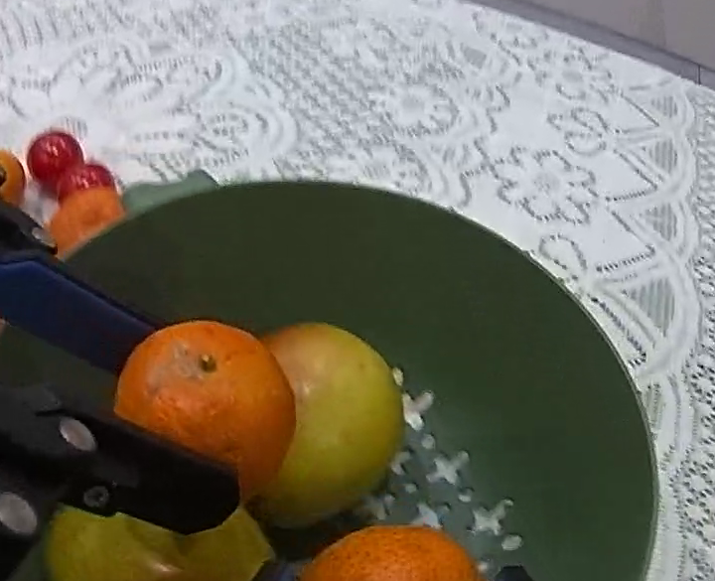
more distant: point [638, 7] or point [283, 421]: point [638, 7]
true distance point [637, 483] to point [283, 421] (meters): 0.104
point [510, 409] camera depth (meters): 0.259
